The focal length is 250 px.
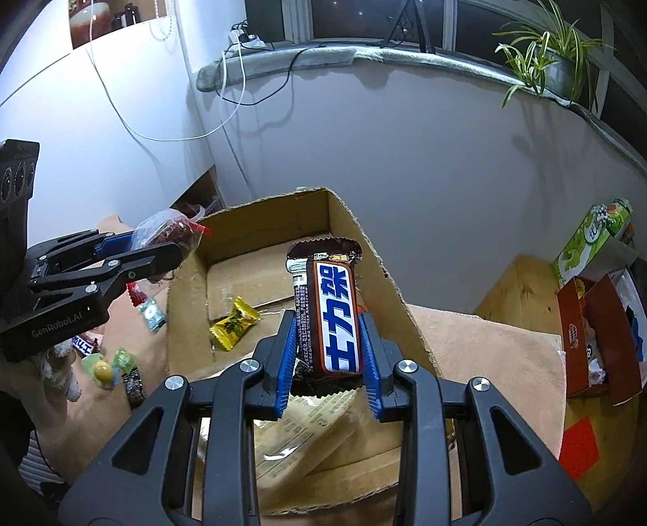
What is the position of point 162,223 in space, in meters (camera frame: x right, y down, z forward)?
(-0.109, -0.022, 0.140)

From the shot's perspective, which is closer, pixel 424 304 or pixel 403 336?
pixel 403 336

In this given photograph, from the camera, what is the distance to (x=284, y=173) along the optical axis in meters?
0.658

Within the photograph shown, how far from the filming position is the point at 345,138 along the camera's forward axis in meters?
0.524

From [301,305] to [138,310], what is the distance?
0.849ft

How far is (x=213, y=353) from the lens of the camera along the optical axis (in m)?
0.205

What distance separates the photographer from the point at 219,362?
0.196 meters

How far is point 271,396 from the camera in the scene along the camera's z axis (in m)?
0.068

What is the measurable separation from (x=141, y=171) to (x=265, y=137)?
1.106ft

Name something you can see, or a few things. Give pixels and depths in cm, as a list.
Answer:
- yellow wrapped candy (233, 323): 21.4 cm
- chocolate bar (330, 312): 10.8 cm
- open cardboard box (388, 283): 18.0 cm
- pale flat packet (299, 429): 11.0 cm

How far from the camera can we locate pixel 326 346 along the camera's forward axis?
0.330ft

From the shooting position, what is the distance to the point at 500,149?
39.7 centimetres

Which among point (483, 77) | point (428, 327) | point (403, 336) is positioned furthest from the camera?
point (483, 77)

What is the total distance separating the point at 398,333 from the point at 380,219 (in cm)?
52.2

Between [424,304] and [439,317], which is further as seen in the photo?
[424,304]

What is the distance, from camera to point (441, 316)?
22.3cm

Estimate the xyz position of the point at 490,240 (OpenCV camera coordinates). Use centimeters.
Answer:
(45.1, -4.0, 57.3)

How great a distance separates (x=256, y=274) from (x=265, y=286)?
0.021 m
